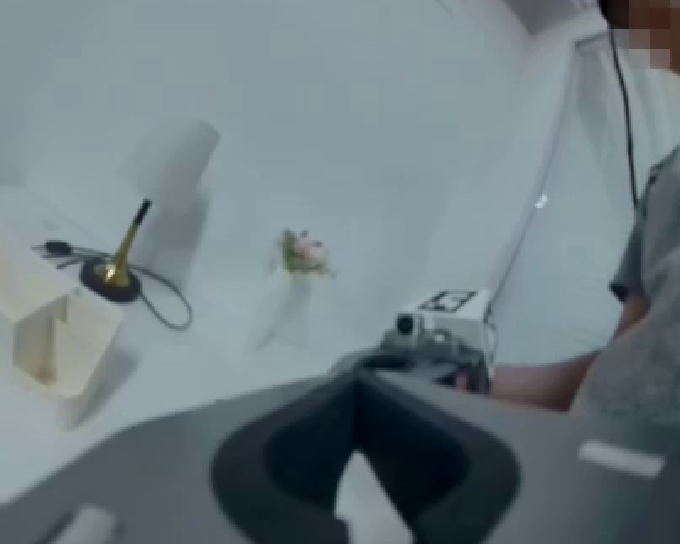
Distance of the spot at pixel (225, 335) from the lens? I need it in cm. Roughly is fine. 57 cm
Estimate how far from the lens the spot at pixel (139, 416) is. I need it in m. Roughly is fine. 0.25 m
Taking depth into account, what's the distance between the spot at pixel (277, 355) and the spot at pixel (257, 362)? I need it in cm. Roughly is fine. 8 cm
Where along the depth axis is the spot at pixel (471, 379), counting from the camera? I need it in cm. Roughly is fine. 19 cm
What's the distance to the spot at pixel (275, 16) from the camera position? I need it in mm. 526 mm
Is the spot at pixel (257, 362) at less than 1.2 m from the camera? yes
